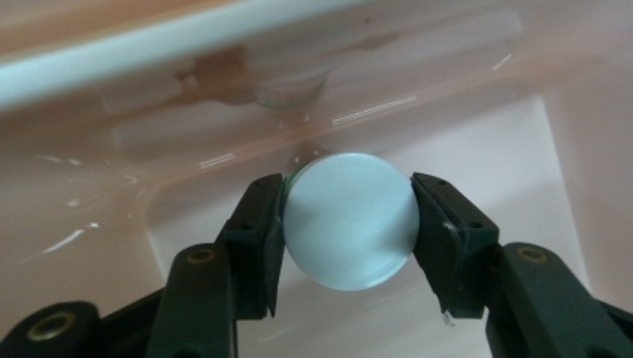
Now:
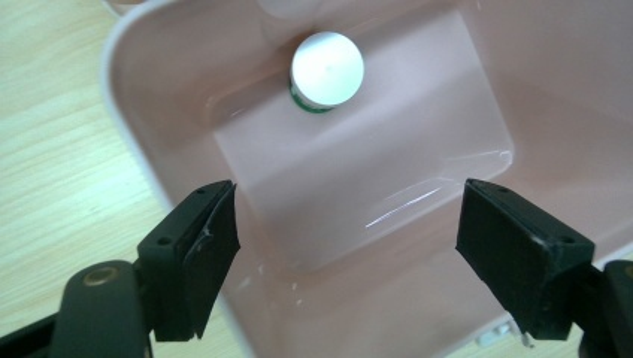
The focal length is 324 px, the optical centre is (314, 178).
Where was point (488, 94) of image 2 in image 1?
[566, 220]
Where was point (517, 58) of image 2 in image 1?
[632, 189]
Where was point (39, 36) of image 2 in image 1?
out of view
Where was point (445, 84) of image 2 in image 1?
[506, 198]
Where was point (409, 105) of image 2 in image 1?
hidden
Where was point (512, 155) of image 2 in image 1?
hidden
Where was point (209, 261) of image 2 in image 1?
on the gripper
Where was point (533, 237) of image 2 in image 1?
on the gripper
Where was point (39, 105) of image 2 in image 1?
out of view
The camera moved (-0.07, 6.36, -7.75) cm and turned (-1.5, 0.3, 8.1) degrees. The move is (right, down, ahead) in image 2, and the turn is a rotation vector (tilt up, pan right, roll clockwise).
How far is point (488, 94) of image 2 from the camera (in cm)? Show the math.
In image 1: (566, 220)
Lens distortion: small
Corrected for the turn = (566, 220) rotated by (1.5, -0.3, -8.1) degrees = (566, 176)
Shift in y = 176 - 94 = 82 px
Pixels from centre = 176 - 178 = -2 px
Depth = (focal length * move down - pixels from centre * move ahead) / shift = (324 * 6.36 - (-2) * (-7.75)) / 82 = (2060.64 - 15.5) / 82 = 2045.14 / 82 = 24.9 cm
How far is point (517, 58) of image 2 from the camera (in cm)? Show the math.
In image 1: (632, 189)
Lens distortion: small
Corrected for the turn = (632, 189) rotated by (1.5, -0.3, -8.1) degrees = (627, 136)
Shift in x = 627 - 517 = 110 px
Pixels from centre = 627 - 314 = 313 px
Depth = (focal length * move right - pixels from centre * move ahead) / shift = (324 * (-0.07) - 313 * (-7.75)) / 110 = (-22.68 - (-2425.75)) / 110 = 2403.07 / 110 = 21.8 cm
